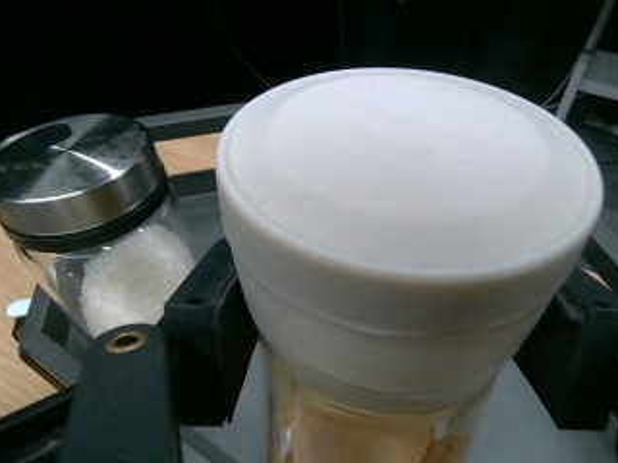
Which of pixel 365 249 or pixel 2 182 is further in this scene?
pixel 2 182

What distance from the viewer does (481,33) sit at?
176.5cm

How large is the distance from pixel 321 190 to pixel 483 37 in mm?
2065

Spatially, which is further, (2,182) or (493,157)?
(2,182)

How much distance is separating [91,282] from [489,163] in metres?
0.133

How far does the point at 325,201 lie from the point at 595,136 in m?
2.085

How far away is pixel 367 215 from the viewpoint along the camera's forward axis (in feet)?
0.178

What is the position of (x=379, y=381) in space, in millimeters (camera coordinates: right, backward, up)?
(11, -62, -22)

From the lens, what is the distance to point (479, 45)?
1.805 meters

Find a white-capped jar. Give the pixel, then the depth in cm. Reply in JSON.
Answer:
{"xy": [410, 193], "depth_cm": 5.7}

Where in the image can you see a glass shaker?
(87, 226)

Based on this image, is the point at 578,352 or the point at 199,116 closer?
the point at 578,352

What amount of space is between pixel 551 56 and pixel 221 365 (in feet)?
6.702

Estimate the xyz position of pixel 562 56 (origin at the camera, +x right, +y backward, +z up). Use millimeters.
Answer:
(1043, -1640, 720)

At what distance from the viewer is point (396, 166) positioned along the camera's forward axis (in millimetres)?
61

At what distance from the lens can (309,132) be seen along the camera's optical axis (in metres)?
0.067

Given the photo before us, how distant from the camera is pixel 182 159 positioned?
0.472 m

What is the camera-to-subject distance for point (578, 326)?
0.065m

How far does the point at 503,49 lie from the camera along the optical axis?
1767 mm
